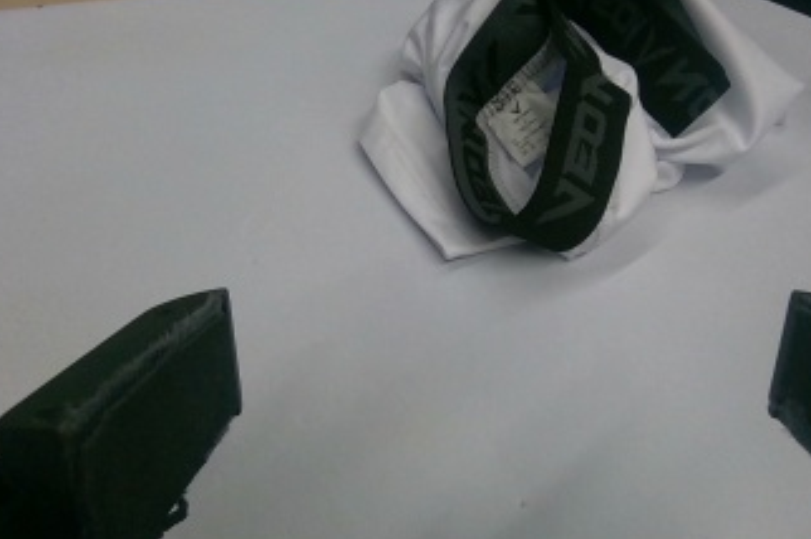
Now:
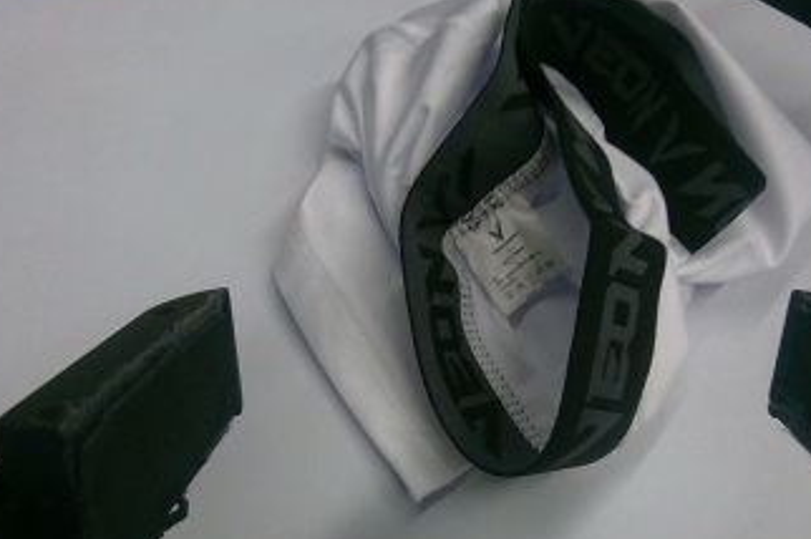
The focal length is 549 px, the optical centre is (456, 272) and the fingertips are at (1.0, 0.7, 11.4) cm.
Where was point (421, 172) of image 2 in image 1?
[460, 56]
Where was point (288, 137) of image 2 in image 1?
[372, 72]
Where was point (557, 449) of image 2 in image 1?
[540, 204]
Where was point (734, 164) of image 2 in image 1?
[697, 59]
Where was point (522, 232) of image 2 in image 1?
[535, 108]
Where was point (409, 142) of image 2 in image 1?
[454, 47]
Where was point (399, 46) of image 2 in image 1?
[453, 2]
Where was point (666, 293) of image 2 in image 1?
[632, 131]
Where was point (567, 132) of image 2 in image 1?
[561, 25]
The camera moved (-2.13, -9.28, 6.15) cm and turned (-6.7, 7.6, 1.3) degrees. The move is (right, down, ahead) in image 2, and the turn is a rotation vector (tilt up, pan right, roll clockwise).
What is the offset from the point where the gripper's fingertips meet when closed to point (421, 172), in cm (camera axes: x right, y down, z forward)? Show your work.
Match in image 1: (460, 56)
Lens distortion: small
Corrected for the turn = (460, 56) rotated by (6.7, -7.6, -1.3) degrees = (379, -24)
Parallax in y = -24 - 172 = -196 px
Pixels from centre = -24 - 272 = -296 px
Depth = (focal length * move down - pixels from centre * move ahead) / parallax = (549 * (-9.28) - (-296) * 6.15) / (-196) = (-5094.72 - (-1820.4)) / (-196) = -3274.32 / (-196) = 16.7 cm
Right of the camera = (x - centre x) * depth / focal length = (421 - 456) * 16.7 / 549 = -1.1 cm
Down from the camera = (y - centre y) * depth / focal length = (172 - 272) * 16.7 / 549 = -3.0 cm
Offset = (right, down, depth) - fingertips = (-1.1, -3.0, 16.7) - (1.0, 0.7, 11.4) = (-2.1, -3.7, 5.3) cm
Between the fingers? no
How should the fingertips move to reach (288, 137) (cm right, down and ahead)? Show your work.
Match in image 1: (372, 72)
Lens distortion: small
Corrected for the turn = (372, 72) rotated by (6.7, -7.6, -1.3) degrees = (283, -9)
Parallax in y = -9 - 137 = -146 px
Pixels from centre = -9 - 272 = -281 px
Depth = (focal length * move down - pixels from centre * move ahead) / parallax = (549 * (-9.28) - (-281) * 6.15) / (-146) = (-5094.72 - (-1728.15)) / (-146) = -3366.57 / (-146) = 23.1 cm
Right of the camera = (x - centre x) * depth / focal length = (288 - 456) * 23.1 / 549 = -7.1 cm
Down from the camera = (y - centre y) * depth / focal length = (137 - 272) * 23.1 / 549 = -5.7 cm
Offset = (right, down, depth) - fingertips = (-7.1, -5.7, 23.1) - (1.0, 0.7, 11.4) = (-8.1, -6.4, 11.7) cm
Between the fingers? no
